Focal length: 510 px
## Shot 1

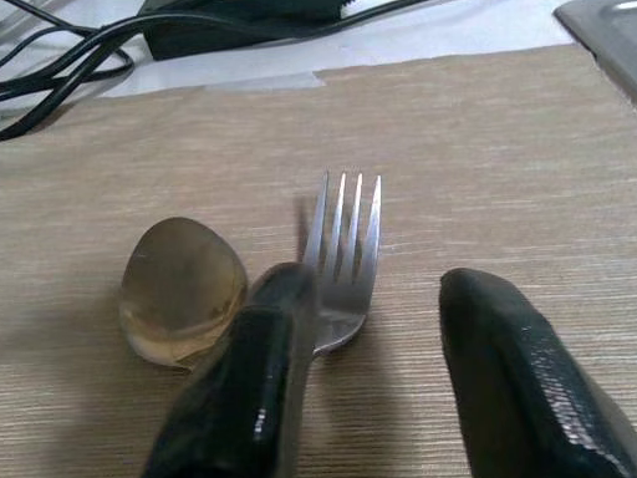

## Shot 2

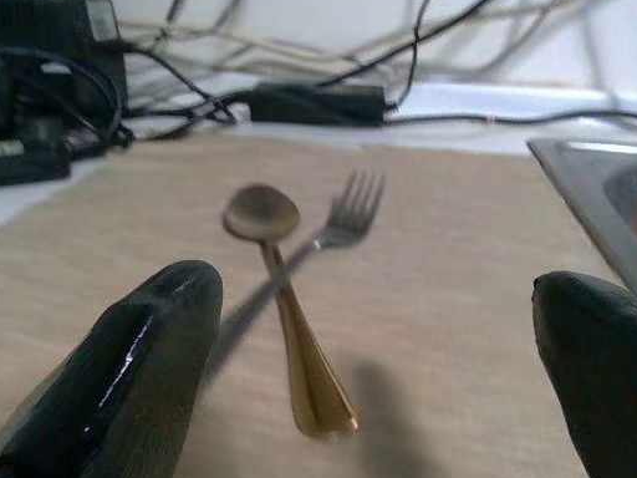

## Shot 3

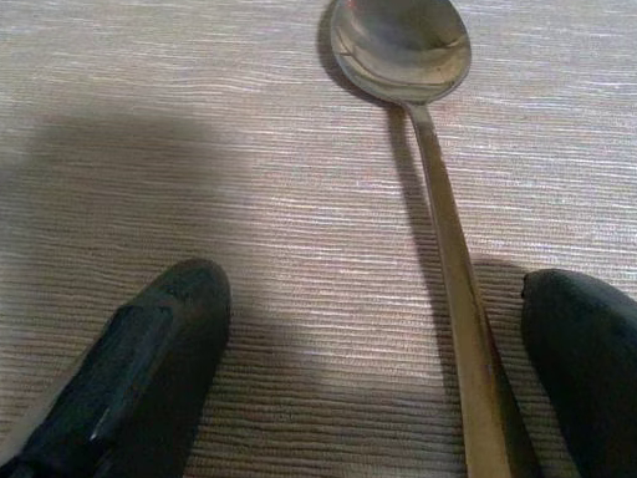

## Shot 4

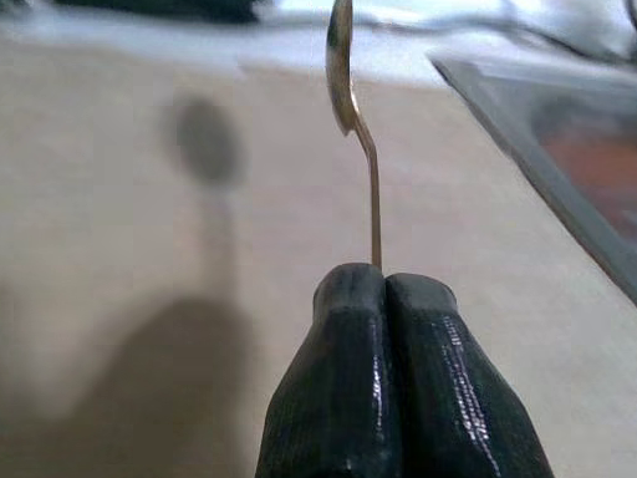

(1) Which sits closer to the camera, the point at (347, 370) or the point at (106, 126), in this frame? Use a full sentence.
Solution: Of the point at (347, 370) and the point at (106, 126), the lower depth value goes to the point at (347, 370).
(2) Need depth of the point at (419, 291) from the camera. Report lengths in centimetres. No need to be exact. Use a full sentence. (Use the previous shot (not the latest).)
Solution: The point at (419, 291) has a depth from the camera of 10 cm.
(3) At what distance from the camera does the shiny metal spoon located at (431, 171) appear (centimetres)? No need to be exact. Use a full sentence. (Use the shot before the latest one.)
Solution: The depth of the shiny metal spoon located at (431, 171) is 12 cm.
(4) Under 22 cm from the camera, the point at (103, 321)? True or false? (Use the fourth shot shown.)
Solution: true
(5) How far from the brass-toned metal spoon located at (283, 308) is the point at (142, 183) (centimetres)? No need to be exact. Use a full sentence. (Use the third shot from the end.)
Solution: The real-world distance between the point at (142, 183) and the brass-toned metal spoon located at (283, 308) is approximately 18 cm.
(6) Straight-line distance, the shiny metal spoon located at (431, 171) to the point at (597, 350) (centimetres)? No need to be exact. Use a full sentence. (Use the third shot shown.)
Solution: From the shiny metal spoon located at (431, 171) to the point at (597, 350) it is 6 cm.
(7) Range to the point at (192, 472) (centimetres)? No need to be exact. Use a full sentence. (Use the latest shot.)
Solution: Measured from the camera, the point at (192, 472) is 12 cm away.
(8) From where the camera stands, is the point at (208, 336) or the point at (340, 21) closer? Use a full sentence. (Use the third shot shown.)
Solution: For the point at (208, 336) versus the point at (340, 21), closer to the camera is the point at (208, 336).
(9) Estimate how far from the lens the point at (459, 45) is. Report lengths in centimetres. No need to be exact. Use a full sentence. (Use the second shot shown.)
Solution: Looking through the camera, the point at (459, 45) is about 50 cm away.
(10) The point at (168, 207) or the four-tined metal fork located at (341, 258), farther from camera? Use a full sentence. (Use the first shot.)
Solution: Comparing how far the point at (168, 207) and the four-tined metal fork located at (341, 258) are from the camera, the farther is the point at (168, 207).
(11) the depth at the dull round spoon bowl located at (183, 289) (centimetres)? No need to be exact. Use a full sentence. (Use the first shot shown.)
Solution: The estimated depth of the dull round spoon bowl located at (183, 289) from the camera is 16 cm.
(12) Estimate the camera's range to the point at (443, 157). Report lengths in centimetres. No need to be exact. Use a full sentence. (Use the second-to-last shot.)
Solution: The point at (443, 157) has a depth from the camera of 12 cm.
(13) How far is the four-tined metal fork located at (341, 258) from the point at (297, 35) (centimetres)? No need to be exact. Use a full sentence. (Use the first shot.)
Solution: The Euclidean distance from the four-tined metal fork located at (341, 258) to the point at (297, 35) measures 22 cm.
